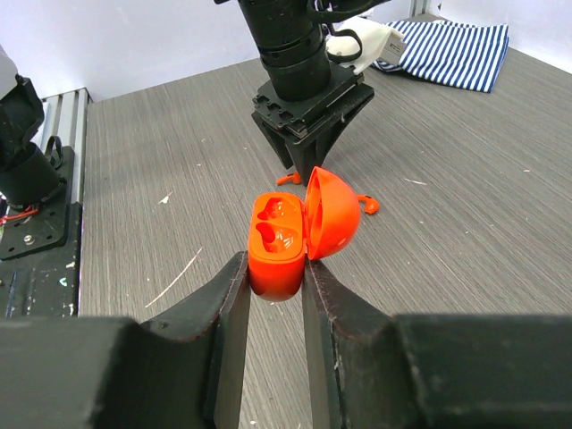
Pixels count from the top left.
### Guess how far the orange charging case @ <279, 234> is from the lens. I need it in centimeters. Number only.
13.1

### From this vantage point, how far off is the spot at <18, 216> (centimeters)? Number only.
40.9

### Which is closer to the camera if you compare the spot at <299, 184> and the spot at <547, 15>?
spot at <299, 184>

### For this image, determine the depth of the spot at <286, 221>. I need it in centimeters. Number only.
13.5

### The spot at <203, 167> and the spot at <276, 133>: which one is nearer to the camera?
spot at <276, 133>

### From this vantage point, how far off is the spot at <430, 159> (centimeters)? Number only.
41.7

